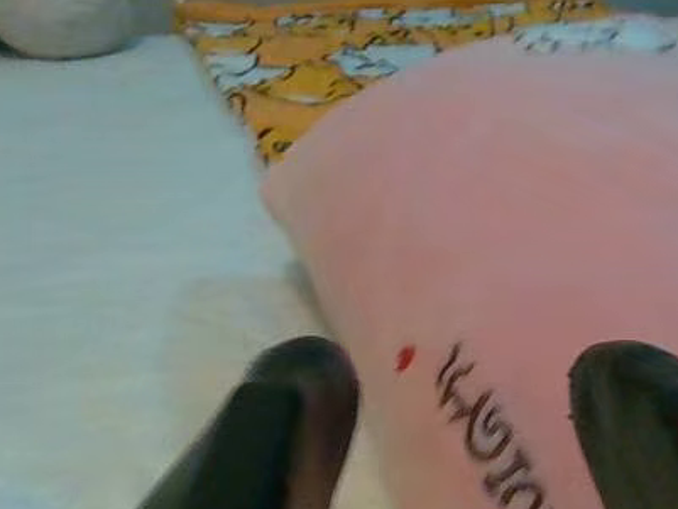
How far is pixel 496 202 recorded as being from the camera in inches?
9.14

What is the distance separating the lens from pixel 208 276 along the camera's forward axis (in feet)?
1.54

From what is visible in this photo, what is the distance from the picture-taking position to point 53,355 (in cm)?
40.3

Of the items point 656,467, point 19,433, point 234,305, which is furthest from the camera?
point 234,305

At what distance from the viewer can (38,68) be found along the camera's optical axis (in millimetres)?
972

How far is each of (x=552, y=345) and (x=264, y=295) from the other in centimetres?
28.5

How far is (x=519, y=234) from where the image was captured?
216mm

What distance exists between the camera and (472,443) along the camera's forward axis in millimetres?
178

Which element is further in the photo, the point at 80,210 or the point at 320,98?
the point at 320,98

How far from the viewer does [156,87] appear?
875 millimetres

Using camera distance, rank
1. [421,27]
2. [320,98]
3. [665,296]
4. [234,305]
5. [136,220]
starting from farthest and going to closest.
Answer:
[421,27]
[320,98]
[136,220]
[234,305]
[665,296]

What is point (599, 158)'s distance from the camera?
230 millimetres

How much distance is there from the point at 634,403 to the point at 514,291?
0.391 ft

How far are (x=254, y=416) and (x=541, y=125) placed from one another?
0.21 m

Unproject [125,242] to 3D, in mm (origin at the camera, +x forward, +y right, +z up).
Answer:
(523, -154, 8)

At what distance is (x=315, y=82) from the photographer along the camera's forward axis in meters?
0.84

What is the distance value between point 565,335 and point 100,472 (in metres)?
0.23

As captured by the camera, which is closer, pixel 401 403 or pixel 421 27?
pixel 401 403

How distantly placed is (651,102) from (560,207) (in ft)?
0.25

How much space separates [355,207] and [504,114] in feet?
0.23

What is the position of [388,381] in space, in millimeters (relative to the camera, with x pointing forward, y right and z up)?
(220, 16, -41)

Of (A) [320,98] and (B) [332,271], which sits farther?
(A) [320,98]

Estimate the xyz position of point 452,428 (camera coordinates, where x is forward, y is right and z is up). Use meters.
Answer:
(0.185, 0.031, -0.048)
